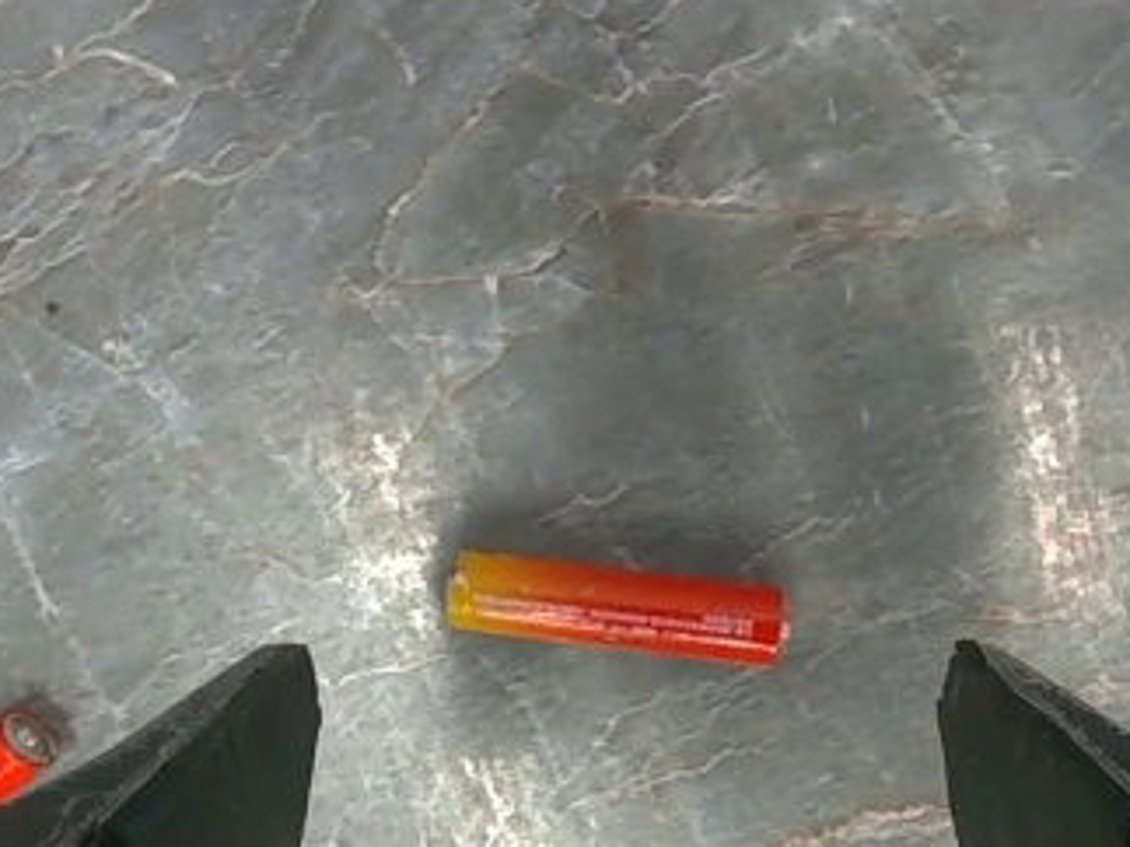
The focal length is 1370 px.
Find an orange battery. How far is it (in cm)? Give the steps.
Position in the image: (715, 621)
Edge pixels: (448, 588), (785, 628)
Size in the image = √((785 - 448)² + (628 - 588)²) = 339 px
True size ≈ 4.3 cm
Depth = focal length × true size / size in the image = 1370 × 4.3 / 339 = 17.4 cm
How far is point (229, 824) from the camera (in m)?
0.12
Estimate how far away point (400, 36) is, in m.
0.17
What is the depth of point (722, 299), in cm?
17.4
